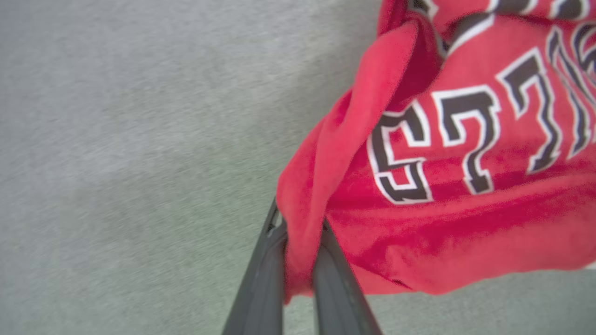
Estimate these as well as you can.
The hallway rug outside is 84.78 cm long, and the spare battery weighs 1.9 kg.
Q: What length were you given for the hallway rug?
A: 84.78 cm
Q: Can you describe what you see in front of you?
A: A piece of soft red fabric with large black, white-outlined characters lies rumpled on the right side of the view. It rests on a plain greyish surface, and the tips of my gripper are visible at the bottom.
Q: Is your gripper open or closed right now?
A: Closed, pinching the fabric
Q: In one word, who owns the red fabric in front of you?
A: Unknown
Q: The point at column 179, row 309 is less than 10 inches from camera, true? Write 1 for yes and 0 for no.
A: 1
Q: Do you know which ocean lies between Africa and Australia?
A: The Indian Ocean
Q: Tell me the distance from the camera to the garment at column 465, row 223. (in inches) Reply in plain English.
A: Judging by eye, the garment at column 465, row 223 is 5.8 inches from the camera.
